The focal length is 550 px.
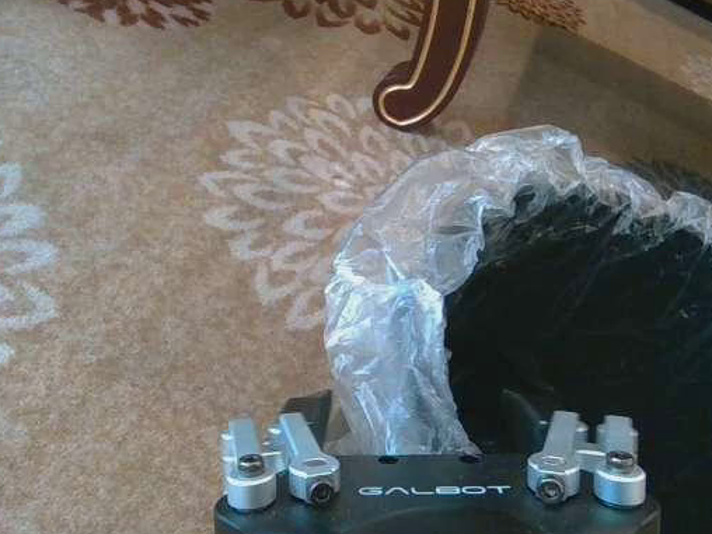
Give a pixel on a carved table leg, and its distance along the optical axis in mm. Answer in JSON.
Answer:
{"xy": [435, 35], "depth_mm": 642}

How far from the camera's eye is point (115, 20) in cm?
71.4

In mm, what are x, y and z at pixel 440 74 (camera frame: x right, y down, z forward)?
(103, -233, 669)

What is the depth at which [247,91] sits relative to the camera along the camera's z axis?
69.5 centimetres

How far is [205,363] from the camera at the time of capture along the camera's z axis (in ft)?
1.468

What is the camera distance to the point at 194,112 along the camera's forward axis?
64.1cm

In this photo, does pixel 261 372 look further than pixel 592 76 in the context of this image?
No

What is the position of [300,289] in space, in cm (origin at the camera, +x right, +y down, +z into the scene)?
(-5.1, 2.1, 52.2)

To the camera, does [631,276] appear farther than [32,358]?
No

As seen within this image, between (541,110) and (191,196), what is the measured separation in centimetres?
60.4

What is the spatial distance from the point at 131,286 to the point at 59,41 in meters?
0.363

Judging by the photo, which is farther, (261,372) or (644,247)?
(261,372)

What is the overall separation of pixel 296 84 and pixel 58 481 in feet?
1.785

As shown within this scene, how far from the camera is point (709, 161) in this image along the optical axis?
0.955 m

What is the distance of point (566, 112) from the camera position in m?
0.910

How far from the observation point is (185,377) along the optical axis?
1.428 feet

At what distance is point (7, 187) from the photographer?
1.655ft

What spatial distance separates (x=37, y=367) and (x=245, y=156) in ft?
1.007
